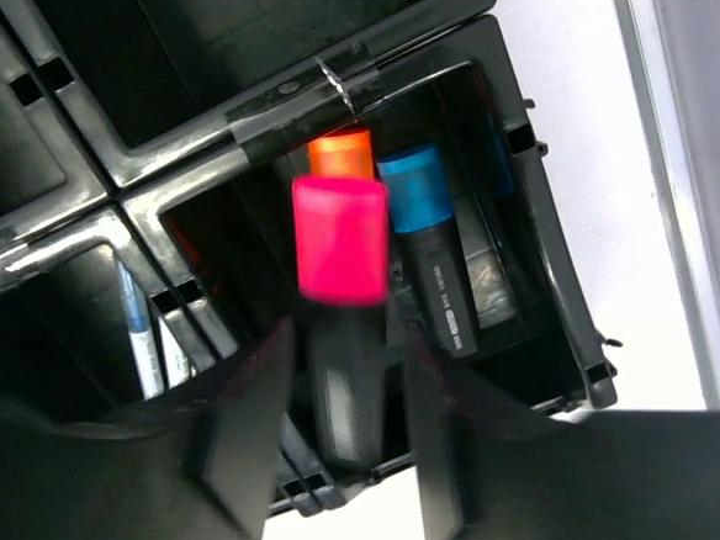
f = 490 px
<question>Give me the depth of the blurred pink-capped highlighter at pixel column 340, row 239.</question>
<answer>approx. 15.8 cm</answer>
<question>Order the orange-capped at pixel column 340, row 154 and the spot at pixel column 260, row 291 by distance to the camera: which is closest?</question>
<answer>the orange-capped at pixel column 340, row 154</answer>
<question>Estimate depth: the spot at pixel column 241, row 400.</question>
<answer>approx. 8.9 cm</answer>
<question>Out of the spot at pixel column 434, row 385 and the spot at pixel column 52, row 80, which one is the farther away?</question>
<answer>the spot at pixel column 52, row 80</answer>
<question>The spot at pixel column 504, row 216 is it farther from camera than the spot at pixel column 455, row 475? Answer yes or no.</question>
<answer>yes</answer>
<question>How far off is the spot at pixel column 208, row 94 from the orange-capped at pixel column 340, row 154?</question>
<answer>approx. 6.6 cm</answer>
